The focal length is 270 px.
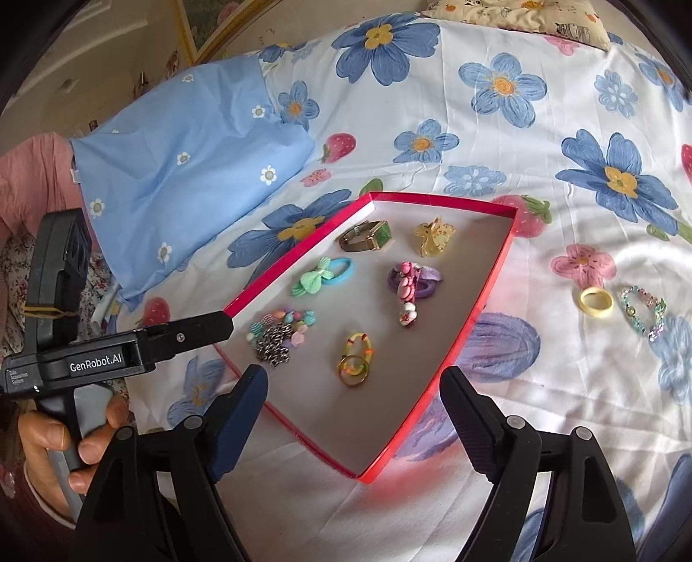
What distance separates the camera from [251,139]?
62.4cm

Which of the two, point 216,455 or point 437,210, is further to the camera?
point 437,210

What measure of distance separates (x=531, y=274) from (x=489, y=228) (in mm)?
71

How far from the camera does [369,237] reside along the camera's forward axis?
28.3cm

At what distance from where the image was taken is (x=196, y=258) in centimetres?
46.6

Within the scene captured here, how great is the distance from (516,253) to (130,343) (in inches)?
13.19

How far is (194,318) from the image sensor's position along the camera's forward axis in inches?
5.43

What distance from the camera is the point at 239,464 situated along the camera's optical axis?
0.491ft

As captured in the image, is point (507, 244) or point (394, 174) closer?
point (507, 244)

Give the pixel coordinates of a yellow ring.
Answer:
(596, 303)

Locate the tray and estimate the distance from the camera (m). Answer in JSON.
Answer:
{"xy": [432, 317], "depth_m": 0.204}

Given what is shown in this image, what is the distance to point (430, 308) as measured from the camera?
0.211 metres

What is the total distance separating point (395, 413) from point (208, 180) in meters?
0.637

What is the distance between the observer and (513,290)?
0.205 m

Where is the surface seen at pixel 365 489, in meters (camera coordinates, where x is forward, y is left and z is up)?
(0.123, -0.008, -0.111)

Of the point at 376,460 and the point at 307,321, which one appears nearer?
the point at 376,460

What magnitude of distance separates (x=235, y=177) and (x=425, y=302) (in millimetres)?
565

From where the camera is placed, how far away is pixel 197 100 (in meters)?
0.564

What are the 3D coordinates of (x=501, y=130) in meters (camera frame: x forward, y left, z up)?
(0.393, -0.300, 0.330)
